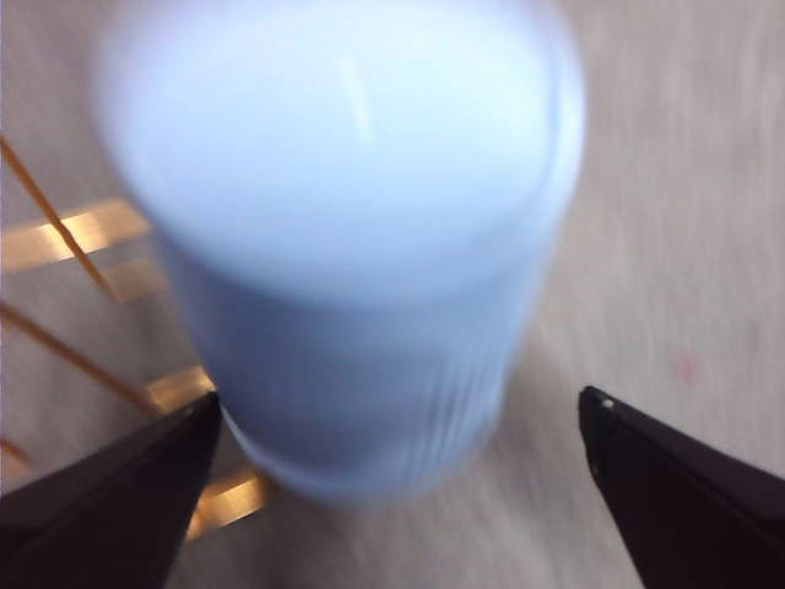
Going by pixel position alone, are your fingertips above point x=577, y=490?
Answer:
Yes.
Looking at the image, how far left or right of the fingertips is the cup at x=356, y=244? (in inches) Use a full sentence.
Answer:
With respect to the gripper tips, the lateral displacement of the cup at x=356, y=244 is 0.7 in left.
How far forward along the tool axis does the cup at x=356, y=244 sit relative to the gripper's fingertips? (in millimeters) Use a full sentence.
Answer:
The approach-axis offset between the TCP and the cup at x=356, y=244 is 96 mm.
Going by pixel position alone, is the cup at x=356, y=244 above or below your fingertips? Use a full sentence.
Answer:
In the photo, the cup at x=356, y=244 is above the fingertips.
